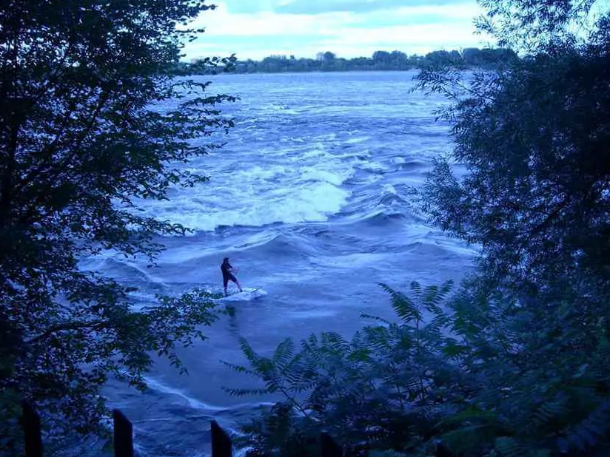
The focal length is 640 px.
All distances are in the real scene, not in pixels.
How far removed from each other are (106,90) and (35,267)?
2.50m

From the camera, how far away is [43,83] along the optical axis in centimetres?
816

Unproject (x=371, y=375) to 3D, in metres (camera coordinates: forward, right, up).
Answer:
(6.66, 0.70, -1.54)

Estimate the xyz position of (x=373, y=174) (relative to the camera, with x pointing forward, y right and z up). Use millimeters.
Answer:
(50661, 5459, 4333)

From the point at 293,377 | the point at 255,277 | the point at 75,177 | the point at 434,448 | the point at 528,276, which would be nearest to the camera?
the point at 434,448

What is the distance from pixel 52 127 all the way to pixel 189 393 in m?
8.67

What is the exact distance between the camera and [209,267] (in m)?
28.3

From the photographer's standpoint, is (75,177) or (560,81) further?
(560,81)

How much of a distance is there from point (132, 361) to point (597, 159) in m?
8.21

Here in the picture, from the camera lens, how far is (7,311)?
8797 mm

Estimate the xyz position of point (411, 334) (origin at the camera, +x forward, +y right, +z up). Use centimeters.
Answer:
(754, 126, -126)

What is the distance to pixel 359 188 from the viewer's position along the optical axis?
45.3 m

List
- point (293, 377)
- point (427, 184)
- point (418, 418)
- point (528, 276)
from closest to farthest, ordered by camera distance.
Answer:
point (418, 418), point (293, 377), point (528, 276), point (427, 184)

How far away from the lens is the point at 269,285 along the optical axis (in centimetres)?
2537

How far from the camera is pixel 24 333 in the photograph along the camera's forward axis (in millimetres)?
8672

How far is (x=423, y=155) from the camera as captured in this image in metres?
57.2

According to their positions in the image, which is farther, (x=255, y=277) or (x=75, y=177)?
(x=255, y=277)

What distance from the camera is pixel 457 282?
943 inches

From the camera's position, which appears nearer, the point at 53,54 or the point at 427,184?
the point at 53,54

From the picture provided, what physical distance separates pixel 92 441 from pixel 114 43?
682cm

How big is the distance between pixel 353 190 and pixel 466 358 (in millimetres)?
38300

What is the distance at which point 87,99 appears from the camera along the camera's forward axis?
28.5ft

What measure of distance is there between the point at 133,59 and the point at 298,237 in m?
24.6
